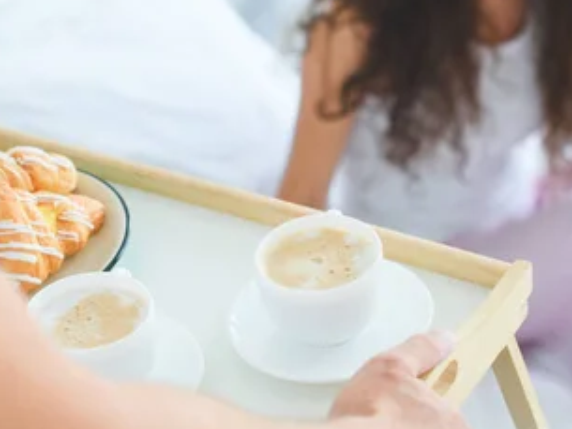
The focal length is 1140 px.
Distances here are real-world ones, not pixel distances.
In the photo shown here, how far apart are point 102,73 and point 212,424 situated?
0.98 meters

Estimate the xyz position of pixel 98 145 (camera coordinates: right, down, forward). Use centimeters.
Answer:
(-23, -8, 137)

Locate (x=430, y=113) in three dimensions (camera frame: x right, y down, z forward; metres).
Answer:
(0.18, -0.13, 1.45)

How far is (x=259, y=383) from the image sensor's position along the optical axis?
872 millimetres

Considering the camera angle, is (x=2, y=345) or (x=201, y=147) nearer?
(x=2, y=345)

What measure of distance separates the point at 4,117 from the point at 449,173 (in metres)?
0.58

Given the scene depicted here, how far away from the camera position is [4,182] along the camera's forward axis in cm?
100

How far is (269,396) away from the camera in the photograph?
860 mm

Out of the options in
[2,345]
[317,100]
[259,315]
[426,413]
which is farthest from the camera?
[317,100]

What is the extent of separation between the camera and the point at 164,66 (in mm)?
1495

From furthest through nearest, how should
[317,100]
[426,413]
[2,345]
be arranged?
1. [317,100]
2. [426,413]
3. [2,345]

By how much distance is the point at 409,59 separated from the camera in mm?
1440

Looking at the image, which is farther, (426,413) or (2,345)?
(426,413)

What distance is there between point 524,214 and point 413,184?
0.69 ft

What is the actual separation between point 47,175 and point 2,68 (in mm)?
405

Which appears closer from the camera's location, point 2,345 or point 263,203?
point 2,345

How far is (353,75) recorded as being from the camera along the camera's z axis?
4.66 feet

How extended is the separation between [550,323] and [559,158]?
0.24m

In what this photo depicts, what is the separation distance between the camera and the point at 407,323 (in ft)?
2.96

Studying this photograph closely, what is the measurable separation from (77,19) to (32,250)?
2.17 ft

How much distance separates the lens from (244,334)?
0.90 meters

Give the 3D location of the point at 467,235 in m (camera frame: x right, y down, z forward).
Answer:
(0.25, 0.03, 1.56)

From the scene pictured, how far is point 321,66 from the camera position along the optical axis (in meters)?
1.43
